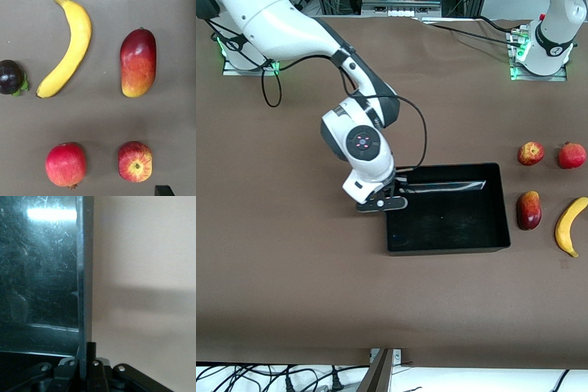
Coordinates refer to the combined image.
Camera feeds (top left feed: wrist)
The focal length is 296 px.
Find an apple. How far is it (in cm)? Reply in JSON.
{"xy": [135, 161], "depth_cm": 52.6}
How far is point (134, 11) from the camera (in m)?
0.53
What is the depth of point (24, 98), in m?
0.57
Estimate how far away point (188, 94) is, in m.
0.56
